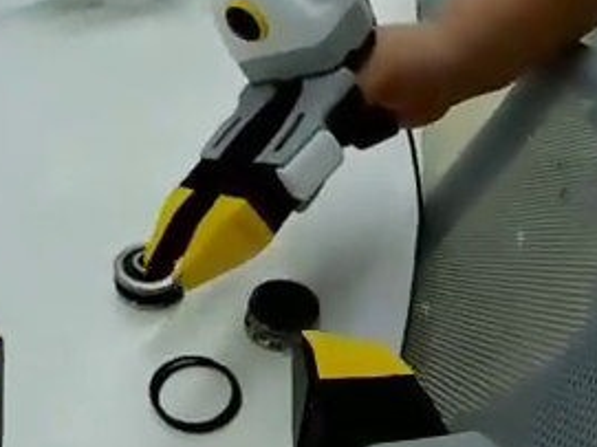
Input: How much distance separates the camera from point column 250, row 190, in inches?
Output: I'd say 8.7 in.
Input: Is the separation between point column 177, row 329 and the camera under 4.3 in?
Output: nope
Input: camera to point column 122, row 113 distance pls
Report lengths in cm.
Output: Estimated at 45.2 cm.
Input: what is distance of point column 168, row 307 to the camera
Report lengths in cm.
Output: Around 27.1 cm.
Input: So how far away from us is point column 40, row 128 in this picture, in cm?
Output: 39.8 cm, roughly.
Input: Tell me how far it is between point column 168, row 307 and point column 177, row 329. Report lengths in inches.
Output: 0.7 in or so.
